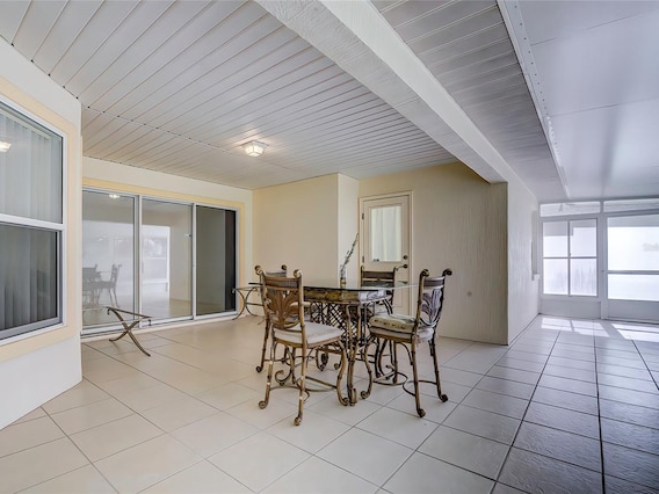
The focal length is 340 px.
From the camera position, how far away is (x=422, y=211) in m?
5.10

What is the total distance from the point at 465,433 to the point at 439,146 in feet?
10.2

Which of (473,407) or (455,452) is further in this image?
(473,407)

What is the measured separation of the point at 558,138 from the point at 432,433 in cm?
331

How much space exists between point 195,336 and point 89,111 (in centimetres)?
306

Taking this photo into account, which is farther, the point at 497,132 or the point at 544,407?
the point at 497,132

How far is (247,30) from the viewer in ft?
6.59

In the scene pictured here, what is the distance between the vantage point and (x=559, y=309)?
23.3ft

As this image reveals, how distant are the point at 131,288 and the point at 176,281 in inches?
28.7

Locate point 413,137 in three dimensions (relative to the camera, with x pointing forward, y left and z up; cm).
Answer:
(381, -93, 123)

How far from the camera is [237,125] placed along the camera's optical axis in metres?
3.42

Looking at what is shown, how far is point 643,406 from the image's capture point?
106 inches

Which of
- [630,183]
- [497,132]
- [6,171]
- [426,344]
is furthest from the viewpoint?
[630,183]

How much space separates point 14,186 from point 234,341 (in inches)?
116

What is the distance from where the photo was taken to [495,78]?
7.98 feet

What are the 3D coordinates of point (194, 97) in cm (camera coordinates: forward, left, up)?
(284, 117, 129)

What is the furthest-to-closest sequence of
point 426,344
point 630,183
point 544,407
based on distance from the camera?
point 630,183 > point 426,344 > point 544,407

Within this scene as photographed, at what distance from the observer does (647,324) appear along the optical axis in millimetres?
6308

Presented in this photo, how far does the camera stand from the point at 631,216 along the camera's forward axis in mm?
6624

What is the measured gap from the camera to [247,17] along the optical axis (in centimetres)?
190

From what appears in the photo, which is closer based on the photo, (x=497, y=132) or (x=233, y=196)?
(x=497, y=132)

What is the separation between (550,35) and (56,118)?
11.3ft

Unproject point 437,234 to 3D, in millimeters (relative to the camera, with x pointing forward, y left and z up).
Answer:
(4973, -1569, 177)
